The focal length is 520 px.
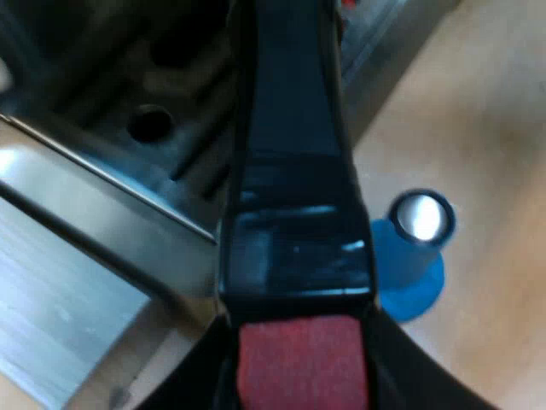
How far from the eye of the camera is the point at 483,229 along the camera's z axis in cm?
26.4

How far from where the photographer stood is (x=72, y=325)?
7.53 inches

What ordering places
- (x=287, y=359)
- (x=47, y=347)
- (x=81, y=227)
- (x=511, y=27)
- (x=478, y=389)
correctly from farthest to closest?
(x=511, y=27) → (x=478, y=389) → (x=81, y=227) → (x=47, y=347) → (x=287, y=359)

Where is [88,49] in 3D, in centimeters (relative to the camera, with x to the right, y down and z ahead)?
(-8.9, -7.9, 24.3)

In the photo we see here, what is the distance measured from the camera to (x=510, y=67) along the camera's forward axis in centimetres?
30.8

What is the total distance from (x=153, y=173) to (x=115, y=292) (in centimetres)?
5.0

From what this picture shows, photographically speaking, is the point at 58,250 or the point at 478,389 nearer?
the point at 58,250

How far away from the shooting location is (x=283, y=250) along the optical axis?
0.278 feet

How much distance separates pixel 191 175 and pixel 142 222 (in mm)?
27

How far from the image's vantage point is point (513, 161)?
281 millimetres

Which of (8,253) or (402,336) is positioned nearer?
(402,336)

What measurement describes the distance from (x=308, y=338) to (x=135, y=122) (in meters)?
0.169

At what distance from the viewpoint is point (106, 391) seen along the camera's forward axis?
208 mm

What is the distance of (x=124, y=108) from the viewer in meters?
0.227

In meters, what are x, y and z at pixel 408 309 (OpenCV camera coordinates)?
(0.058, 0.041, 0.233)

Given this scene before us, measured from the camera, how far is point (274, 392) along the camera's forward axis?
0.079m

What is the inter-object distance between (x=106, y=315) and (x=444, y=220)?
13.0cm

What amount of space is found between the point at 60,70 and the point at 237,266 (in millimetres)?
195

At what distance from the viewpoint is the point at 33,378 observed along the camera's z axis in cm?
18.3

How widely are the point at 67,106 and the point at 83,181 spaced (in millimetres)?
39

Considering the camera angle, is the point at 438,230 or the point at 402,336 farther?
the point at 438,230

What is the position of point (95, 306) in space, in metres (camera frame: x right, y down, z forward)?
(-0.069, 0.033, 0.194)

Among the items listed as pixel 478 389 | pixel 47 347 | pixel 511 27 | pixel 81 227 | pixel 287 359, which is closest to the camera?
pixel 287 359
